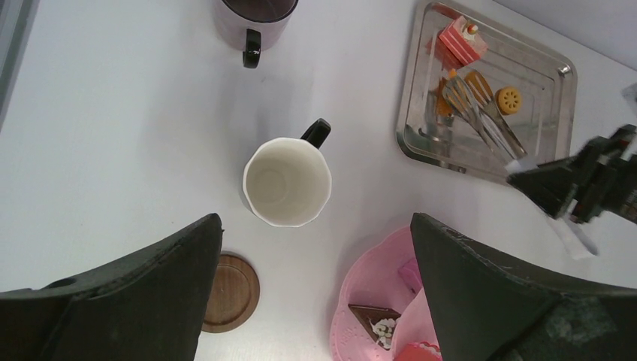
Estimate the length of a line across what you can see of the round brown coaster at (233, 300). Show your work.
Physical size ≈ 8.4 cm
Edges: (225, 331), (243, 260)
Size in pixels = √((243 − 225)² + (331 − 260)²) = 73 px
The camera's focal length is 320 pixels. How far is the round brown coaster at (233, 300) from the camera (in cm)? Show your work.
Depth = focal length × physical size ÷ size in pixels = 320 × 8.4 ÷ 73 = 36.8 cm
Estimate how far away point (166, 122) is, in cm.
36.8
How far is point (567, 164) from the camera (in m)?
0.35
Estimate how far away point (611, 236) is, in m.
0.61
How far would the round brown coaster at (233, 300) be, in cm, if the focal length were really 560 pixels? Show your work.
Depth = focal length × physical size ÷ size in pixels = 560 × 8.4 ÷ 73 = 64.4 cm
